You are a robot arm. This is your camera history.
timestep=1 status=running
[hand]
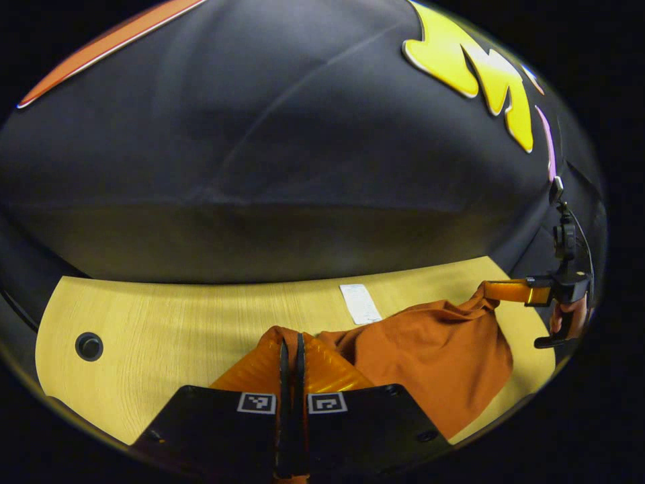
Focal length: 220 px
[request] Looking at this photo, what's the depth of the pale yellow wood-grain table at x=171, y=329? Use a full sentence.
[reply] From where the picture was taken, the pale yellow wood-grain table at x=171, y=329 is about 0.21 metres away.
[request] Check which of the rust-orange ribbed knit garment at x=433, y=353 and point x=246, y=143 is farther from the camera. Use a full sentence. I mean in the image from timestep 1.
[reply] Of the rust-orange ribbed knit garment at x=433, y=353 and point x=246, y=143, the more distant from the viewpoint is the rust-orange ribbed knit garment at x=433, y=353.
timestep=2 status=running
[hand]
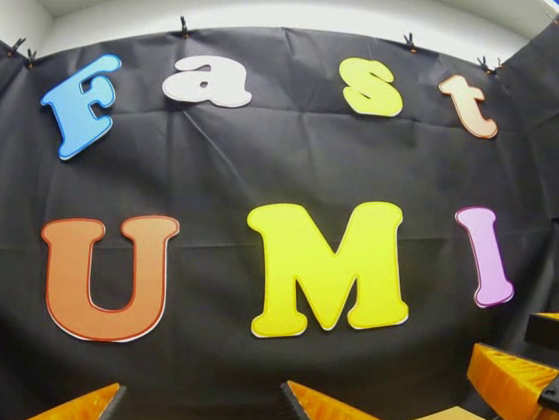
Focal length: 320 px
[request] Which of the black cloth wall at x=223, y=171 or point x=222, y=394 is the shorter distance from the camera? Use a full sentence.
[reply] When the black cloth wall at x=223, y=171 and point x=222, y=394 are compared by distance to the camera, the closer is point x=222, y=394.
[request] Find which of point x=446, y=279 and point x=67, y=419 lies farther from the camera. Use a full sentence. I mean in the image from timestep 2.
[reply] Comparing how far point x=446, y=279 and point x=67, y=419 are from the camera, the farther is point x=446, y=279.
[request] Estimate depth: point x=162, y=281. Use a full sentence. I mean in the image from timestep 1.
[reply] The image puts point x=162, y=281 at a depth of 0.21 metres.
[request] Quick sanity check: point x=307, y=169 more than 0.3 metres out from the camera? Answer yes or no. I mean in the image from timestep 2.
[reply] yes
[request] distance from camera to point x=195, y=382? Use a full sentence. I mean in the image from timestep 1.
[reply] The estimated depth of point x=195, y=382 from the camera is 0.17 metres.
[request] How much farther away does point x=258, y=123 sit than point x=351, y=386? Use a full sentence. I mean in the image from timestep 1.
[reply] Point x=258, y=123 sits deeper in the scene than point x=351, y=386, by 0.05 metres.
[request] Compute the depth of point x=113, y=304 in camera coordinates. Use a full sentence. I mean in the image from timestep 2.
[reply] From where the picture was taken, point x=113, y=304 is about 0.56 metres away.
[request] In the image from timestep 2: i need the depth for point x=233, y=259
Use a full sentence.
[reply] The distance from the camera to point x=233, y=259 is 0.63 metres.
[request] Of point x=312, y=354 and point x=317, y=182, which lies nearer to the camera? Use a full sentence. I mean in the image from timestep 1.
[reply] In the comparison between point x=312, y=354 and point x=317, y=182, the closer to the camera is point x=312, y=354.
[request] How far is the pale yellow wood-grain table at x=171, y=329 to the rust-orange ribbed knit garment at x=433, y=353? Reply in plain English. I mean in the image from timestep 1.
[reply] Straight-line distance, the pale yellow wood-grain table at x=171, y=329 to the rust-orange ribbed knit garment at x=433, y=353: 0.36 metres.
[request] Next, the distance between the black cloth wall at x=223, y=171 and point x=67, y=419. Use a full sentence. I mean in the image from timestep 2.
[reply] Going straight from the black cloth wall at x=223, y=171 to point x=67, y=419 covers 0.64 metres.
